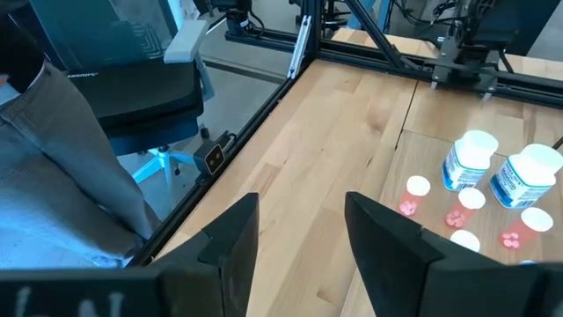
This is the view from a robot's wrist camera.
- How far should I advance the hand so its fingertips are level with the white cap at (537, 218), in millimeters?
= 171
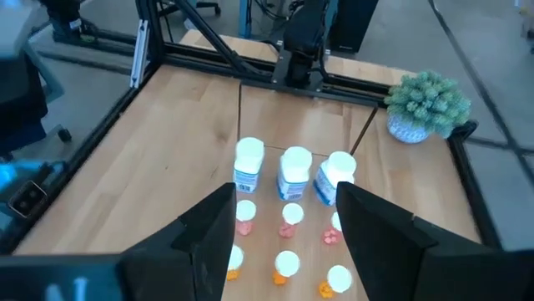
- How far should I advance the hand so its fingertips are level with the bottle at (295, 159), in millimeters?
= 253
